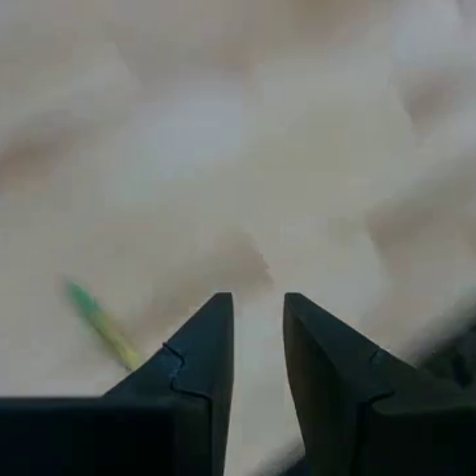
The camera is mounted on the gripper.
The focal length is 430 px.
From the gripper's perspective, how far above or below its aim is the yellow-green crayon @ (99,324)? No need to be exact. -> Down 5 cm
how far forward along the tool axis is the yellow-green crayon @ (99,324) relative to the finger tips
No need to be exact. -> About 8 cm
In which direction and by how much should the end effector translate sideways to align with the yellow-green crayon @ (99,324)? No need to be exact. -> Left 7 cm
